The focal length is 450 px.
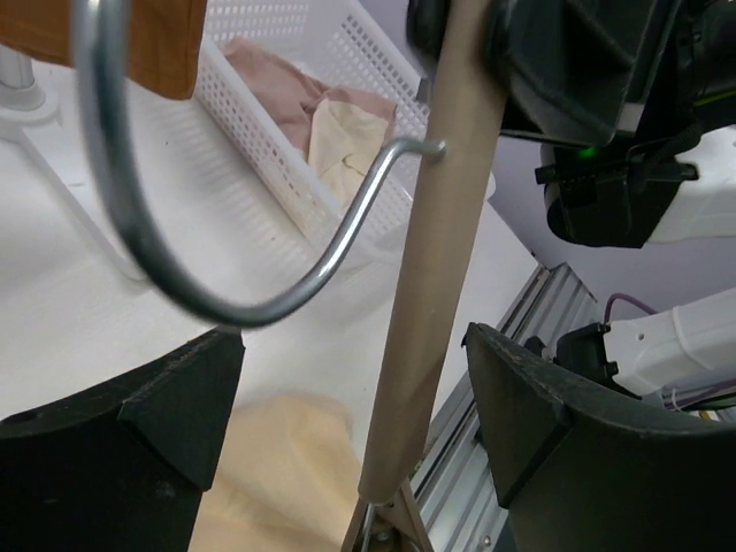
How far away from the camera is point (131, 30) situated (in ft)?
0.85

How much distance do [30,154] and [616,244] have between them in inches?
17.89

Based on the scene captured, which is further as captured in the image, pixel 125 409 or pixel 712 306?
pixel 712 306

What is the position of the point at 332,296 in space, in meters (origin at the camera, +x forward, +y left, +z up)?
(0.484, 0.041, -0.015)

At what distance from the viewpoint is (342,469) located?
0.41 meters

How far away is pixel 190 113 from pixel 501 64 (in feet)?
1.55

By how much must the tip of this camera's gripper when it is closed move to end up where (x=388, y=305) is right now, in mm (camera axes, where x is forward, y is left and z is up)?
(374, -25, -10)

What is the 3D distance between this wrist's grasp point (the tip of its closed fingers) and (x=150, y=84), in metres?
0.25

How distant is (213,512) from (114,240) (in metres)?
0.23

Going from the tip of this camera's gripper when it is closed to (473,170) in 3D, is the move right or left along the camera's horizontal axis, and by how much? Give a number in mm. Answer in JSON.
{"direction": "right", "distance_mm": 29}

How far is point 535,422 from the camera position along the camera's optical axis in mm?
88

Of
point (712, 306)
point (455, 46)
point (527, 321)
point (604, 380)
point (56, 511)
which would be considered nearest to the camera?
point (56, 511)

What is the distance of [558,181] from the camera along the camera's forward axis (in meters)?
0.25

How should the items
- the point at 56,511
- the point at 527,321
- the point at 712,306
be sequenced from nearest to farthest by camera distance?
the point at 56,511
the point at 712,306
the point at 527,321

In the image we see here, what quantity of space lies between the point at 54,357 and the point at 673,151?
417mm

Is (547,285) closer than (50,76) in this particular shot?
No

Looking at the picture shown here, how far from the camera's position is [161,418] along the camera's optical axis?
0.09 m

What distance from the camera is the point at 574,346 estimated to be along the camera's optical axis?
48.0 cm

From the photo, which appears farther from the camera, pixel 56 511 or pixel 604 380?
pixel 604 380

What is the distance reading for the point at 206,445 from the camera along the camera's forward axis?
116mm

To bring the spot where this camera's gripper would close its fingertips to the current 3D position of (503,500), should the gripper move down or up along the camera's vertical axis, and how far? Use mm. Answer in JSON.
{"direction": "down", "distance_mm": 37}

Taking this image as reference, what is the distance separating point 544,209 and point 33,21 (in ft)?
2.20

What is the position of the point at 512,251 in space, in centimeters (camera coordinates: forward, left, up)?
(71.3, -22.4, 5.0)

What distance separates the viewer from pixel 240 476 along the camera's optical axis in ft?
1.18

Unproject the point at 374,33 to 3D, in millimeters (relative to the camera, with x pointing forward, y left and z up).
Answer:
(565, -4, 314)

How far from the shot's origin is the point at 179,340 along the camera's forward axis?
0.38 metres

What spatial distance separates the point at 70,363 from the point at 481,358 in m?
0.33
